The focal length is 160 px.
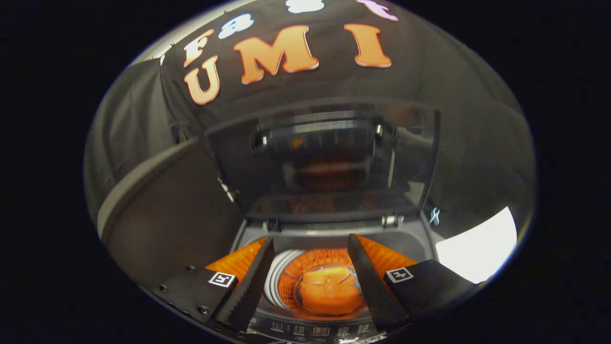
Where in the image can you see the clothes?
(329,291)

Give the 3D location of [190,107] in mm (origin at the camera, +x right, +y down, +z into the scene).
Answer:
(-833, -562, 733)

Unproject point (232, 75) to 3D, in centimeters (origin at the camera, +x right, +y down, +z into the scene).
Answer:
(-40.5, -61.4, 56.2)

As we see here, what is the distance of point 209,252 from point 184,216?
0.10 meters

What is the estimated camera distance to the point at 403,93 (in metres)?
0.49

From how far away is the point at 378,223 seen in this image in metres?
0.26

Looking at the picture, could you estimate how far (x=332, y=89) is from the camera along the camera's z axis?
0.55 m

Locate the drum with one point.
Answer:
(286, 272)

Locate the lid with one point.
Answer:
[329, 162]

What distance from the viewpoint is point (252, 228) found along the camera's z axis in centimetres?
32.2

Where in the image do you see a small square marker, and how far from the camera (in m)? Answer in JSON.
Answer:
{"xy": [222, 279], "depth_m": 0.062}

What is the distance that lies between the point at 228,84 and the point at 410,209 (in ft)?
3.16

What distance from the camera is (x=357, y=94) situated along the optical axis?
21.45 inches

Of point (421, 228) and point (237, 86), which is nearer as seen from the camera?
point (421, 228)

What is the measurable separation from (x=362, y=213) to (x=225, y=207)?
0.933 feet

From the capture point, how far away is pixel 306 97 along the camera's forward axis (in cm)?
60.1

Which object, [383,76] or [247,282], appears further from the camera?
[383,76]

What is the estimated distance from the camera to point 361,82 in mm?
506

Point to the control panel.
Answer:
(320, 330)

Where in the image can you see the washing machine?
(410, 241)

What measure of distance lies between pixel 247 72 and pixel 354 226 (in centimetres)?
84.2

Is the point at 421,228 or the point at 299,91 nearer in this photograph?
the point at 421,228

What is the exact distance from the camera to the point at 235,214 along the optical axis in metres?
0.33
